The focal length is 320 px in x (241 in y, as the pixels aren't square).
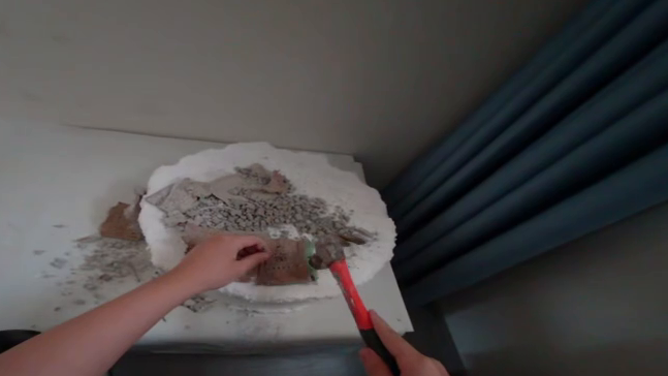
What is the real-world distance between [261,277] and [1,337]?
0.979 ft

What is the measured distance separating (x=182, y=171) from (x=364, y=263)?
37.5cm

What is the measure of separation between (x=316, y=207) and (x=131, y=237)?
336mm

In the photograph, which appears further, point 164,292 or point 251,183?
point 251,183

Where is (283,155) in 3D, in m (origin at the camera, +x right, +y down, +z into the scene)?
(-0.106, -0.088, 0.698)

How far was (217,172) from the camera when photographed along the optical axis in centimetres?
57.9

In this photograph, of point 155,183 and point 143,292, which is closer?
point 143,292

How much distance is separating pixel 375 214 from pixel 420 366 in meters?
0.389

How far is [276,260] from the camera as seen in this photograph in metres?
0.447

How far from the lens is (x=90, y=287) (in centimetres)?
41.9

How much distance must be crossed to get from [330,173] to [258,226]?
24.4cm

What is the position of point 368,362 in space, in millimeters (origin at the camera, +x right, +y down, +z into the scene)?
(36, 216, 280)

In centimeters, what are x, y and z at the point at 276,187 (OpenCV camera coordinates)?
(-10.2, -0.3, 58.0)

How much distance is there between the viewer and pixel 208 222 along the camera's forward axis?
47.6 centimetres

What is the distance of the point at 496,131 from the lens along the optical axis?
0.721 metres

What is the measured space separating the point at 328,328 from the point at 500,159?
1.676ft

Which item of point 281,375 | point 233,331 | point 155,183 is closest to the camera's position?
point 233,331

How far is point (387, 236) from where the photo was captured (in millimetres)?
583

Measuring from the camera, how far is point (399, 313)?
56.3 cm

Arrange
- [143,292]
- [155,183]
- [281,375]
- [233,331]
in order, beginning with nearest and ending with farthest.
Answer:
[143,292] → [233,331] → [155,183] → [281,375]

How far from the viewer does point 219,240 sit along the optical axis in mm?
348

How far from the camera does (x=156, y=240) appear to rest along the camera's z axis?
42.4 cm
